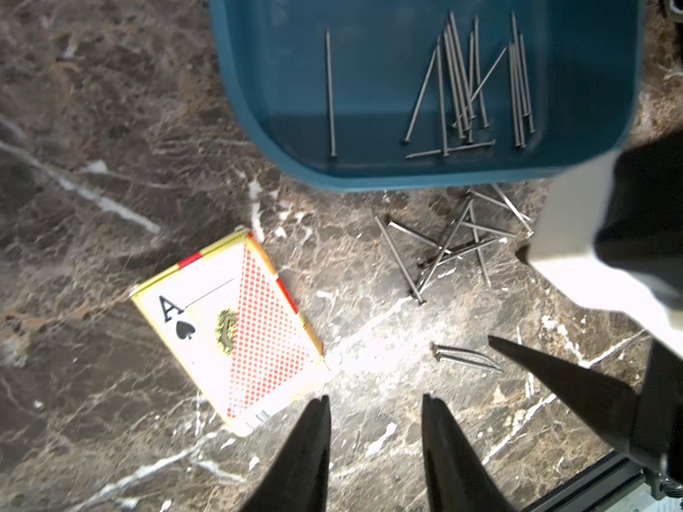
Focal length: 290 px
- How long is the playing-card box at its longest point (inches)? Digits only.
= 4
